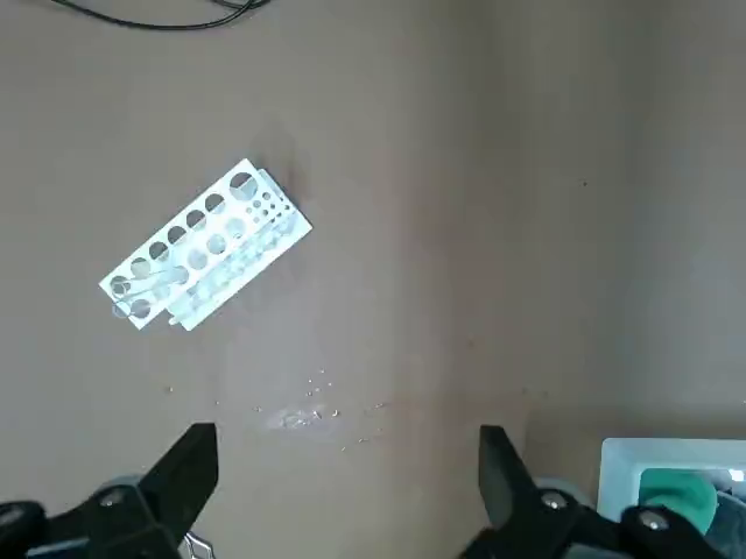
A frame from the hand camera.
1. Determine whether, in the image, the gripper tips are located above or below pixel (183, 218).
below
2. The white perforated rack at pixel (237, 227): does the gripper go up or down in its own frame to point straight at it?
up
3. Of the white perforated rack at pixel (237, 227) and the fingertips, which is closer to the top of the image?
the white perforated rack at pixel (237, 227)
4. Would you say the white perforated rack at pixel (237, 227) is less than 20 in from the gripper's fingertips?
yes
